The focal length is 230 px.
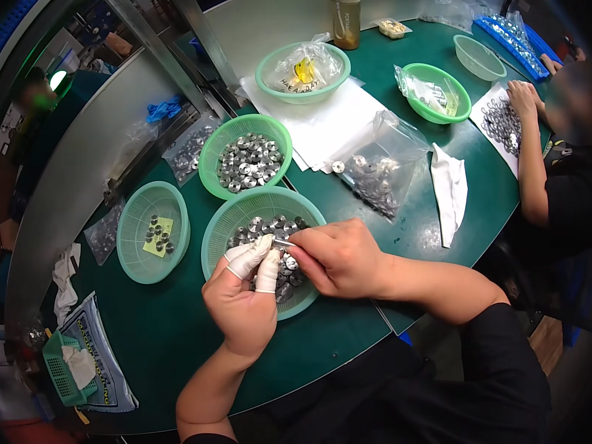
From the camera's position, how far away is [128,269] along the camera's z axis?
0.336 metres

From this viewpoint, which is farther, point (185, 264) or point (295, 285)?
point (185, 264)

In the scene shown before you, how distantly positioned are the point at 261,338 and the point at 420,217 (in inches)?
12.30

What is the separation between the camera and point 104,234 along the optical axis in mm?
406

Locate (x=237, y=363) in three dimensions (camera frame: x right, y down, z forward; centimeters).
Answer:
(-6.6, 16.4, 21.9)

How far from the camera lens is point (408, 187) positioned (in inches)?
14.16

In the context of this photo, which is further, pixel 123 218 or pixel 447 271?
pixel 123 218

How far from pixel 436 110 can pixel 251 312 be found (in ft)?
1.615

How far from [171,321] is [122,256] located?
0.548 ft

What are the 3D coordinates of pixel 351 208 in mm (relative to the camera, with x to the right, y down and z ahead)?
(92, -23, 372)

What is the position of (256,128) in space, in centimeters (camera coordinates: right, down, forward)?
(-7.3, -17.6, 39.8)

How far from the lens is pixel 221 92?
1.552ft

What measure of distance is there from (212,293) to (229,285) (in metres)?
0.020

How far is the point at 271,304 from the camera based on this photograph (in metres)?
0.222

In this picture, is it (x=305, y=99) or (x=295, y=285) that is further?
(x=305, y=99)

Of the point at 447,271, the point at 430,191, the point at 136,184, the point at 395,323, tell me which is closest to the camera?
the point at 447,271

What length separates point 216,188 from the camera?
1.173ft

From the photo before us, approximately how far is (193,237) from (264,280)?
0.225m

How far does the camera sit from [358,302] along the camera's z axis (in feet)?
1.138

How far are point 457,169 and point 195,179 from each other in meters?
0.513

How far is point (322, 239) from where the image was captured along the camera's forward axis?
0.733 feet

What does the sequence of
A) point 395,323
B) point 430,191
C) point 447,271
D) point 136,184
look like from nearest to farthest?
point 447,271, point 395,323, point 430,191, point 136,184

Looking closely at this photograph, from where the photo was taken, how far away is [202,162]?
1.215 ft
